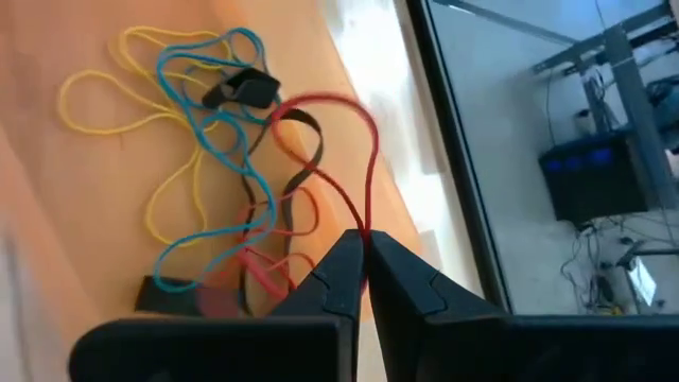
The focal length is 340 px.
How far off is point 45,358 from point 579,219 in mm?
2741

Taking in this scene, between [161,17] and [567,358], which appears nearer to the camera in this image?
[567,358]

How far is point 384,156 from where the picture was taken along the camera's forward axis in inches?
12.87

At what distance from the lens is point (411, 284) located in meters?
0.07

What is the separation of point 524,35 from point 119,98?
3.22 meters

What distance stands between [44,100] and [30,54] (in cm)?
2.6

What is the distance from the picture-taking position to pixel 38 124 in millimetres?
183

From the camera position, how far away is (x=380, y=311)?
90 millimetres

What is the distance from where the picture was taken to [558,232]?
2344 millimetres

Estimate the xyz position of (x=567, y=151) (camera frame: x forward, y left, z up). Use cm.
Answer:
(231.7, -154.3, 25.9)

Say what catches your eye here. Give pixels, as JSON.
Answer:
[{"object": "red rubber band", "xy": [368, 216]}]

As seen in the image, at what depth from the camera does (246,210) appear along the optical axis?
0.24 m

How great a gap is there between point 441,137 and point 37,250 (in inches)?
13.84

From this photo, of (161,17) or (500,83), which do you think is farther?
(500,83)

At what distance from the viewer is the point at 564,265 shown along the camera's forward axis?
2293 mm

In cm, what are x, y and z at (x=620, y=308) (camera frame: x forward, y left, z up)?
(259.2, -213.1, -89.7)

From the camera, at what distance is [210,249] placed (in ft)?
0.71

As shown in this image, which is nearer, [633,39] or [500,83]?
[500,83]
